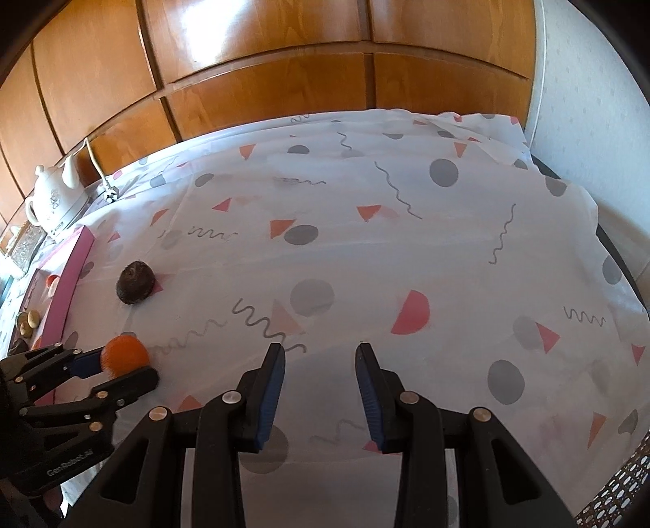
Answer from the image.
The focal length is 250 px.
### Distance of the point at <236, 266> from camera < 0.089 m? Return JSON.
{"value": false}

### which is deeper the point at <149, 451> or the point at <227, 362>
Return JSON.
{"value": "point at <227, 362>"}

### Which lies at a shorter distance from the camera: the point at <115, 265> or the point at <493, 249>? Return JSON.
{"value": "point at <493, 249>"}

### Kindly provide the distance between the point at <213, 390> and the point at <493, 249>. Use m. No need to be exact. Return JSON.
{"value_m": 0.25}

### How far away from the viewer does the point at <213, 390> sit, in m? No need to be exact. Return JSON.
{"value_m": 0.14}

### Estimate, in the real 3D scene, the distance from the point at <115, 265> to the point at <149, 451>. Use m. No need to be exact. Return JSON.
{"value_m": 0.28}

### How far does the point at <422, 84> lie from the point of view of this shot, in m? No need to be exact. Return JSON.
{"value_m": 0.32}

